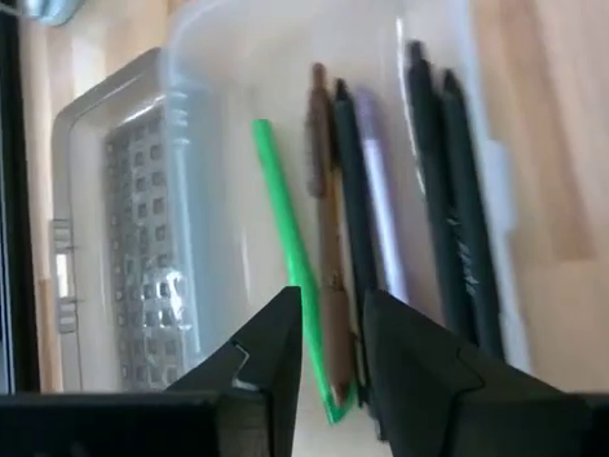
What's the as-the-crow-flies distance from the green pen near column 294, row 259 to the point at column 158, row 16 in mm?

Approximately 191 mm

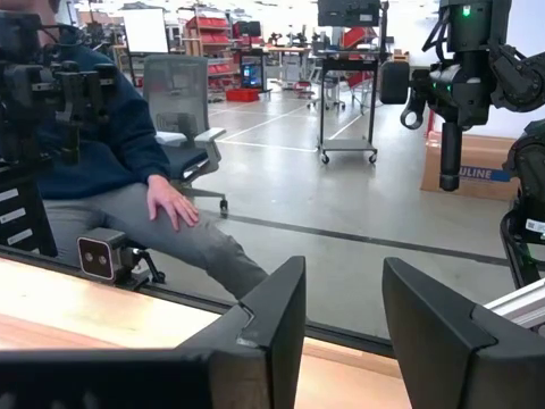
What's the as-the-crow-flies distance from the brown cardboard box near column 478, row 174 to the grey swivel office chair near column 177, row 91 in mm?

Approximately 1865 mm

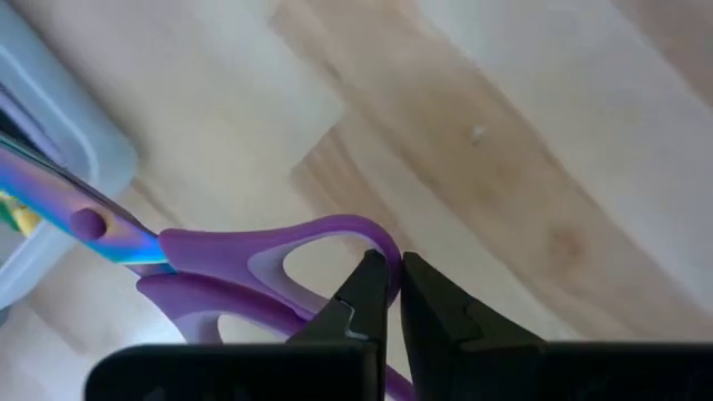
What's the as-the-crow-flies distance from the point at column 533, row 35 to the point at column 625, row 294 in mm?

Approximately 103 mm

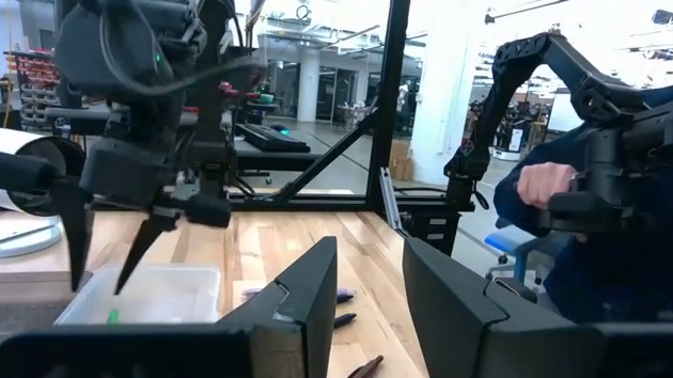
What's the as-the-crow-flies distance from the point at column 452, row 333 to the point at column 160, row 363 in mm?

Approximately 56 mm

